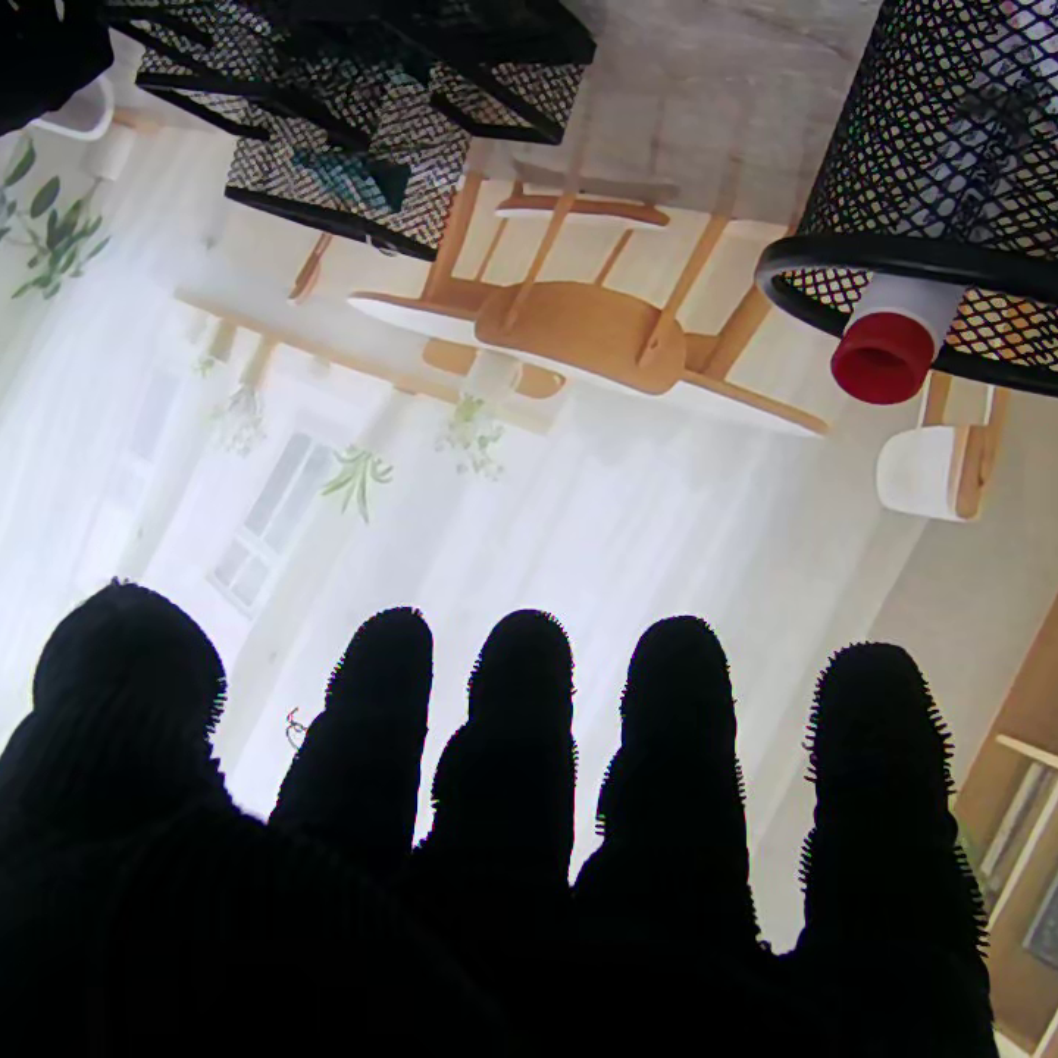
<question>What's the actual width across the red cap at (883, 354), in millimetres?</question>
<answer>14</answer>
